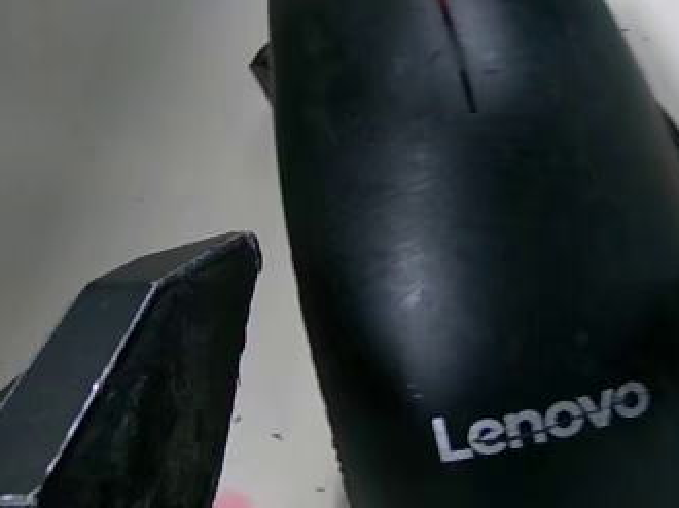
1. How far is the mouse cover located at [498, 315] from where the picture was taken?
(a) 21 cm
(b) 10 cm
(b) 10 cm
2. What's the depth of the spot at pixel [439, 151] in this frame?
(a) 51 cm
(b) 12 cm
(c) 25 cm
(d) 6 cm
(b) 12 cm
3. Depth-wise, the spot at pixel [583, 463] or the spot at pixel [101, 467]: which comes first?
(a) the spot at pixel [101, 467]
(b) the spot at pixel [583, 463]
(a) the spot at pixel [101, 467]
